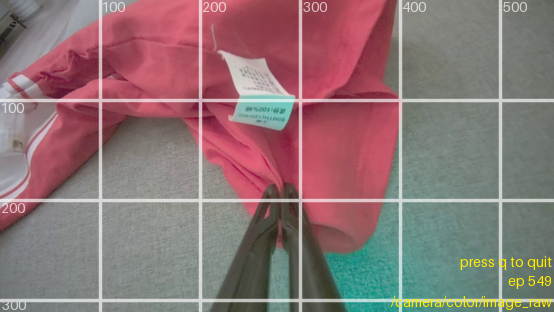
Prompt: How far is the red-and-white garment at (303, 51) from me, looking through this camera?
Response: 11.5 cm

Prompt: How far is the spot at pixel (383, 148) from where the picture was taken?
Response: 12.0 cm

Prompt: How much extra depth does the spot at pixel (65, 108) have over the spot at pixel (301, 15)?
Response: 3.2 cm

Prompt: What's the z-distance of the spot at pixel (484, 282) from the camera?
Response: 9.2 cm

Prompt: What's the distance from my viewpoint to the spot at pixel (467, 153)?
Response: 11.0 cm

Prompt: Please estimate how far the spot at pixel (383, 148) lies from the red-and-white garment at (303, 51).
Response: 6.9 cm

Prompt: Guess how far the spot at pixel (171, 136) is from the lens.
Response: 15.6 cm

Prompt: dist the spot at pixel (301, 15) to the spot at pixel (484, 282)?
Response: 15.5 cm

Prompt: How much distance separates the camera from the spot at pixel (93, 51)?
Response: 13.3 cm

